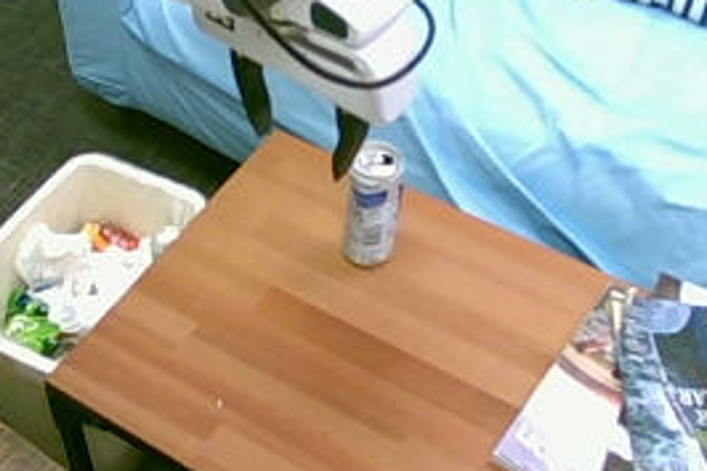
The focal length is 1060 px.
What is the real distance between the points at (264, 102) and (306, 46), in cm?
11.8
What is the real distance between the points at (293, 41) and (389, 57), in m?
0.088
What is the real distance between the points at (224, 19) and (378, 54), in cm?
16.2
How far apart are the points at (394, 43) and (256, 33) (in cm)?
12.9
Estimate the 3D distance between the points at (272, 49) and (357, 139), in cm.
10.3
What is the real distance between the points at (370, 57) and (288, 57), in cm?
9.8
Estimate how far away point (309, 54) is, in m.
0.803
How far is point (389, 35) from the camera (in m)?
0.751
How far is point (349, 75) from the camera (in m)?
0.784
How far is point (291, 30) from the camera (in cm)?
80.6
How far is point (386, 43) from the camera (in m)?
0.749
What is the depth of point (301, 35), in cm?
80.1
